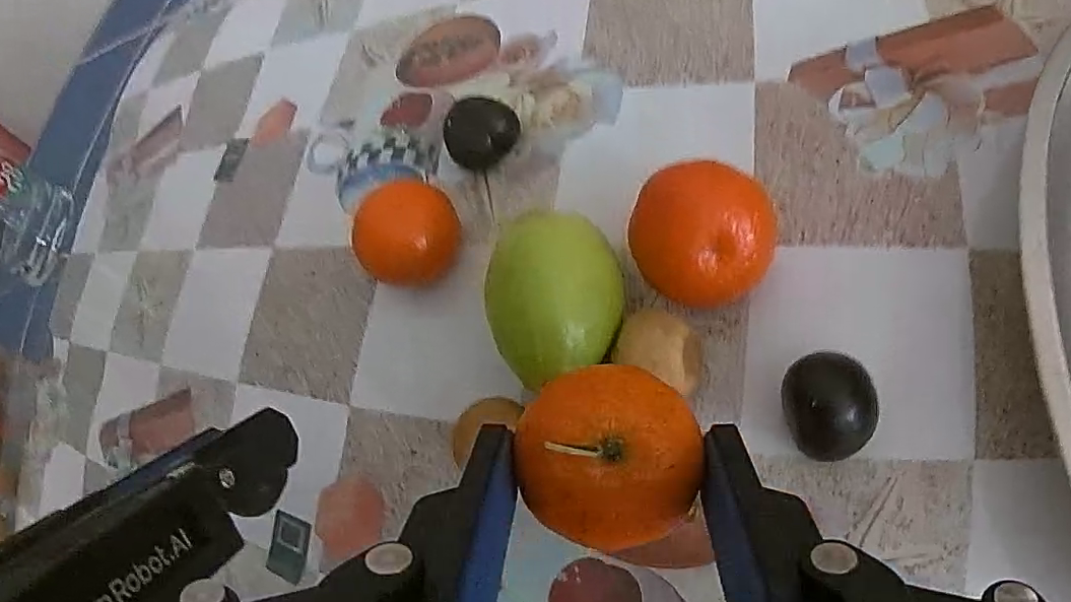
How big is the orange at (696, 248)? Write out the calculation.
True span ≈ 3.8 cm
Opposite edges: (679, 303), (725, 164)
Apparent span = √((725 − 679)² + (303 − 164)²) = 146 px
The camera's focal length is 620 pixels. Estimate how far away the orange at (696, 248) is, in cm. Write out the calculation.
Depth = focal length × true span / apparent span = 620 × 3.8 / 146 = 16.1 cm
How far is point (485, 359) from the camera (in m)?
0.19
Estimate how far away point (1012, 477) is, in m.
0.13
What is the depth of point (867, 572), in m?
0.07
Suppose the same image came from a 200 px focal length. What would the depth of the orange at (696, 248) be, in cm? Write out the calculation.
Depth = focal length × true span / apparent span = 200 × 3.8 / 146 = 5.2 cm
